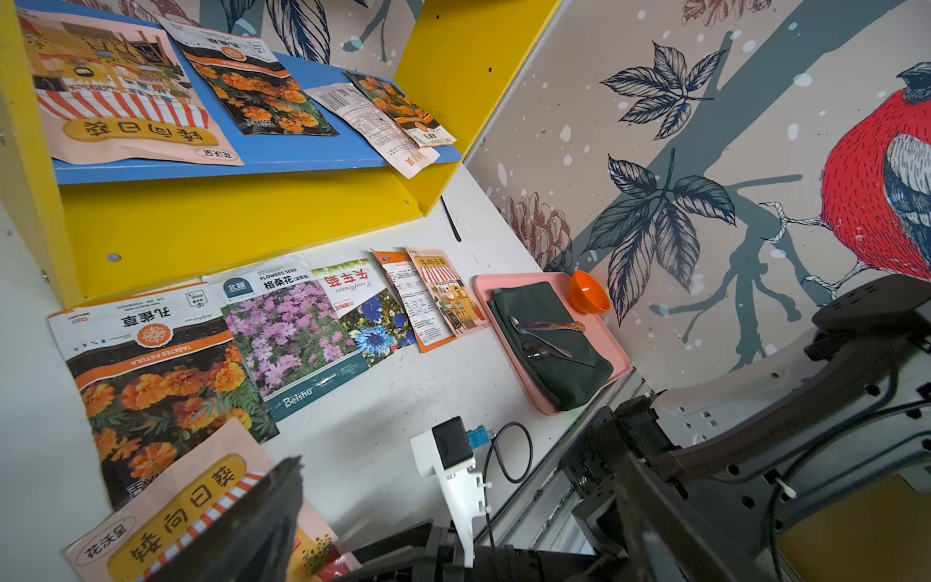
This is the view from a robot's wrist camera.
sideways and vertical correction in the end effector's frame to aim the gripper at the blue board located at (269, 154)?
To center the blue board located at (269, 154) on the tool axis, the gripper moves 182 mm left and 50 mm up.

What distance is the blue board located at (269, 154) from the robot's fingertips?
Measured at the fingertips, my distance to the blue board is 331 mm.

